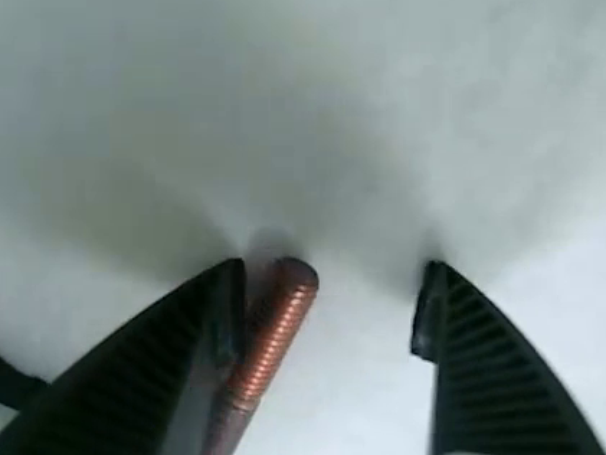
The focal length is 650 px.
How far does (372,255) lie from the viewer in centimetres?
12.1

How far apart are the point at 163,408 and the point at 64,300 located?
0.04 metres

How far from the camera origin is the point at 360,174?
0.11 m

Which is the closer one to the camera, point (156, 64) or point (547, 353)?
point (156, 64)

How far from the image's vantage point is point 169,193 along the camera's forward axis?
115 mm

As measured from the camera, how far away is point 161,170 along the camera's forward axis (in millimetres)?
113

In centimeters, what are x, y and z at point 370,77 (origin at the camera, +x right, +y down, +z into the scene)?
(1.1, -2.5, 10.6)

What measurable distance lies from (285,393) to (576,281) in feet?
0.20

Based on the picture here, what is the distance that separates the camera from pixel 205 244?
11.9 centimetres

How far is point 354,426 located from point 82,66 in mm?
90

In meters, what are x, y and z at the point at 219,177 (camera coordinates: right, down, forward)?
(-0.015, -0.009, 0.113)

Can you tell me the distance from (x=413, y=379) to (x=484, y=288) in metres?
0.02

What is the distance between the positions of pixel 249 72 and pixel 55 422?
60mm

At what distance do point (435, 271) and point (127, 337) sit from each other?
56 millimetres

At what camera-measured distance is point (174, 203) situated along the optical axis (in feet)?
0.38

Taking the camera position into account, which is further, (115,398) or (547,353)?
(547,353)

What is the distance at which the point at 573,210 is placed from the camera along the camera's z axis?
0.12m

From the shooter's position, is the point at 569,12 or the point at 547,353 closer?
the point at 569,12

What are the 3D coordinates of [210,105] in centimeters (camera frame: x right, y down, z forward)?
(-1.5, -2.0, 10.7)

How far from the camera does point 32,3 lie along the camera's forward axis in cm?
10.0

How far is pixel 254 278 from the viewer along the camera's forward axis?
125 millimetres
